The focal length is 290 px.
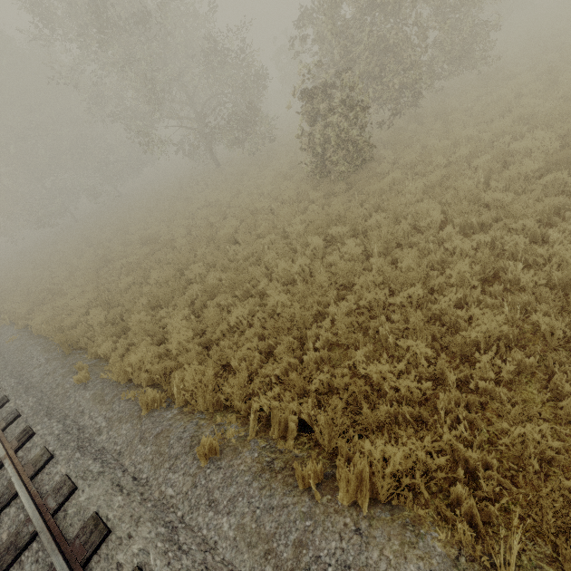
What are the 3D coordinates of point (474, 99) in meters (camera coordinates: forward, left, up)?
(13.00, -8.53, 8.41)

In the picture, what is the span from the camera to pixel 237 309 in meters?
7.34

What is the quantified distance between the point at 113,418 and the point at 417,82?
1433 centimetres

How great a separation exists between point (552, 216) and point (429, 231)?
2.23 meters

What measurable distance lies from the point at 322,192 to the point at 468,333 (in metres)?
7.97

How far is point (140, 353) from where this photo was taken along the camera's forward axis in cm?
672

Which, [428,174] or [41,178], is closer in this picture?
[428,174]

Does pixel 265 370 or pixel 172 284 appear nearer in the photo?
pixel 265 370

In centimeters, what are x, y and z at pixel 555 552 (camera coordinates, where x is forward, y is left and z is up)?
(269, -250, -248)

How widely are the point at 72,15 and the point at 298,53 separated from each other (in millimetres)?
11616

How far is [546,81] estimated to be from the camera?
10521 mm

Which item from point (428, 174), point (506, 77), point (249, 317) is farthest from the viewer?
point (506, 77)

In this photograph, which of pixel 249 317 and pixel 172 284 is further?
pixel 172 284

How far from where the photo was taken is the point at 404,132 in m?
11.6

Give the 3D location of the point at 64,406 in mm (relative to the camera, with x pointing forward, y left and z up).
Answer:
(6697, 5061, -2773)

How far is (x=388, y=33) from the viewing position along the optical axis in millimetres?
10808

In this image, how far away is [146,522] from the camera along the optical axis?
3814 mm

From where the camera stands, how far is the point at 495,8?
20799 millimetres

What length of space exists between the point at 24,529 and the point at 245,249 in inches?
302

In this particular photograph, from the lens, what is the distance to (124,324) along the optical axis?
8991mm

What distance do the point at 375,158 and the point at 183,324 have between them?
31.3 feet

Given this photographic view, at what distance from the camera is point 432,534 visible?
2.91 metres

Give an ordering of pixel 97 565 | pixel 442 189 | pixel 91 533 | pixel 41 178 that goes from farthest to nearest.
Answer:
pixel 41 178
pixel 442 189
pixel 91 533
pixel 97 565
